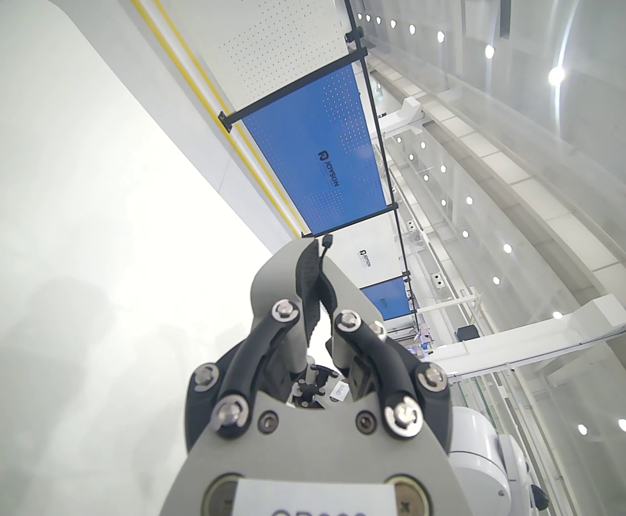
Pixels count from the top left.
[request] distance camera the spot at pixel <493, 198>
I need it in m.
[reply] around 4.94 m
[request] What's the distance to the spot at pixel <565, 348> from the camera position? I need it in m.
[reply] around 3.65 m
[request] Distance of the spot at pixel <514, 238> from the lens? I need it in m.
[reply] around 4.61 m
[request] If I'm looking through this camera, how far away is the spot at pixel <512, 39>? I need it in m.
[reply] around 3.23 m
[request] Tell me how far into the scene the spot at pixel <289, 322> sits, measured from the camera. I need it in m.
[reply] around 0.09 m
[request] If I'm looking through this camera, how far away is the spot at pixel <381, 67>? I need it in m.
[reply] around 6.51 m
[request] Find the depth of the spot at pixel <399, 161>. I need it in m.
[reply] around 6.81 m
